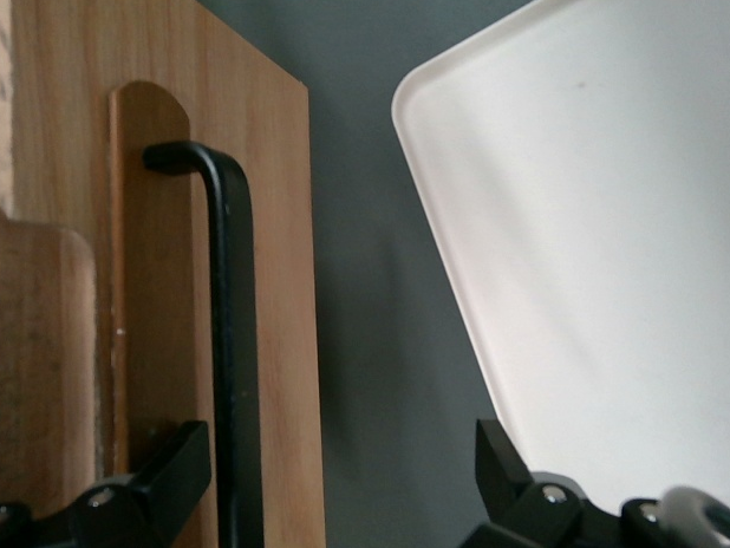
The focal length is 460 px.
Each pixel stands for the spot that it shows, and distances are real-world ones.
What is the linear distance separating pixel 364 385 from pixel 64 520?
1.023 feet

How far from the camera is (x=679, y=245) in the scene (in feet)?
1.002

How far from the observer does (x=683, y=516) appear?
8.7 cm

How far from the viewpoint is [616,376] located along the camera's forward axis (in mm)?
320

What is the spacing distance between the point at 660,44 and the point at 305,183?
270 millimetres

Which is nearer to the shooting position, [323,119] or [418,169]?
[418,169]

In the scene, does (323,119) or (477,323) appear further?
(323,119)

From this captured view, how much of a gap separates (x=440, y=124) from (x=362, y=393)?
9.42 inches

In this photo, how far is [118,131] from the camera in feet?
0.444

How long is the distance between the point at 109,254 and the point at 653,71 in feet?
1.173

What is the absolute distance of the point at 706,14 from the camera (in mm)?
302

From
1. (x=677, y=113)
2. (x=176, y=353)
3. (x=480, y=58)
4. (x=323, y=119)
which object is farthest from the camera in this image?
(x=323, y=119)

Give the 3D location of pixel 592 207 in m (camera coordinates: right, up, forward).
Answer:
(0.165, 0.048, 0.328)

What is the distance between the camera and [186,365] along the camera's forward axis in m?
0.149

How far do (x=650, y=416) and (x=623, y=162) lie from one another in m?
0.178

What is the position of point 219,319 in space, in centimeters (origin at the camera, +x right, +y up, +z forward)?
(-4.2, -1.3, 13.1)

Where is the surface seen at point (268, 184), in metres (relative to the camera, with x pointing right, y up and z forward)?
(-0.046, 0.043, 0.218)

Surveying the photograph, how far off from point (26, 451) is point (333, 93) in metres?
0.371

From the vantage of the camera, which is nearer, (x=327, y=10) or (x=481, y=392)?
(x=481, y=392)

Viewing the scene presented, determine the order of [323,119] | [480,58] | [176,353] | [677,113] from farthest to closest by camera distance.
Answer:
[323,119] > [480,58] > [677,113] > [176,353]

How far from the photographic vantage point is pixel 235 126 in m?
0.198

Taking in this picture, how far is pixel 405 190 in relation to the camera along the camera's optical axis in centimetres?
38.7

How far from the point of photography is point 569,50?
1.101ft
